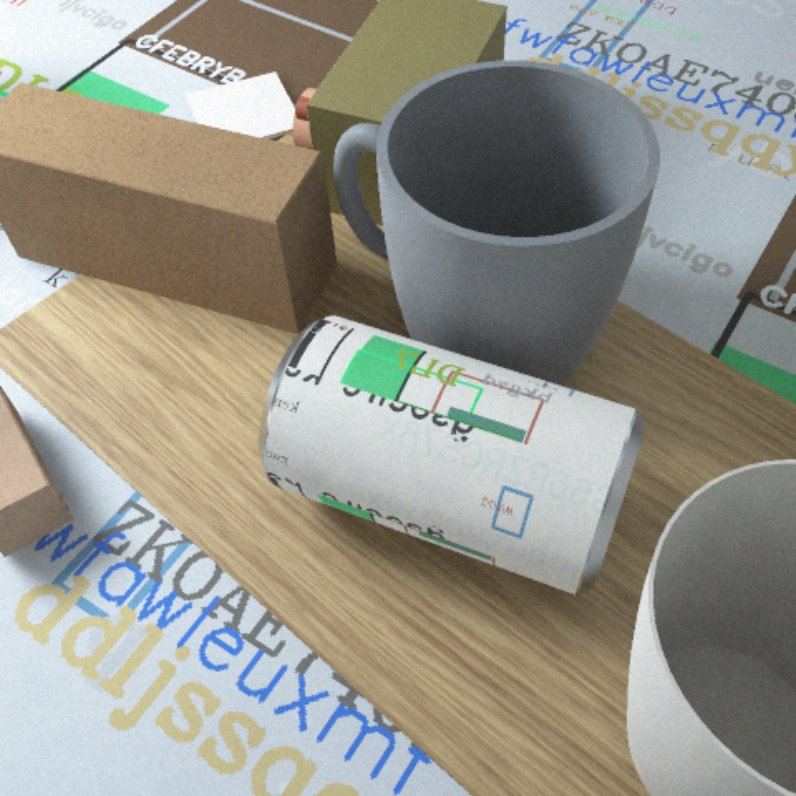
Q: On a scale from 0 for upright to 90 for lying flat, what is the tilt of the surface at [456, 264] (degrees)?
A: 1 degree
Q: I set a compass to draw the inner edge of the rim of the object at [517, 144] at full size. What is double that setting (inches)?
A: 4 in
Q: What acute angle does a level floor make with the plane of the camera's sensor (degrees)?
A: 35 degrees
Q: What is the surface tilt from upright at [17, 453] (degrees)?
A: 90 degrees
